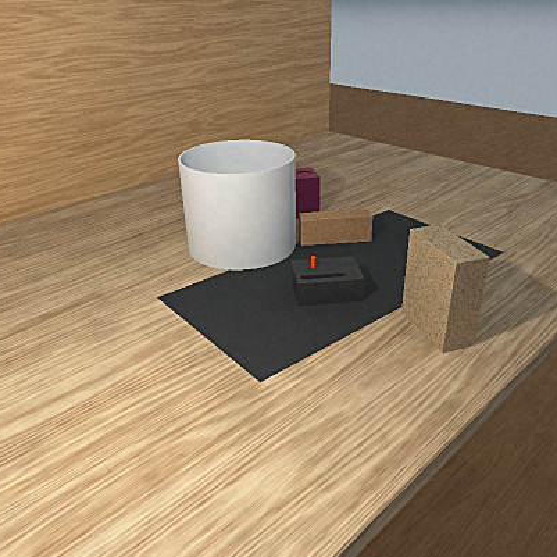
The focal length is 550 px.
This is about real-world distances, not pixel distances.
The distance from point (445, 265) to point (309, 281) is 7.5 inches.
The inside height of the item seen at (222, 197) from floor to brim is 5.7 inches.
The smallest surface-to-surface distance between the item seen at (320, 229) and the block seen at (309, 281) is 4.6 inches.
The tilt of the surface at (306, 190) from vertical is 0 degrees.
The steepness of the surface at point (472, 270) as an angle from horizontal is 90 degrees.
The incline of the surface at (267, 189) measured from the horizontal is 90 degrees.
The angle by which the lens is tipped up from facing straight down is 61 degrees.
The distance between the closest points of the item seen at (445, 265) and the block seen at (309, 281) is 2.2 inches.
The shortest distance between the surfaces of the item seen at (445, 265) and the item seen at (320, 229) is 8.3 inches.
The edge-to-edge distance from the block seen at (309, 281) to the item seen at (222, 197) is 2.5 inches.
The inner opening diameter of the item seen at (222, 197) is 6.8 inches.
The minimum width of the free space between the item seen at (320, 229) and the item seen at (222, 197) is 0.3 inches.
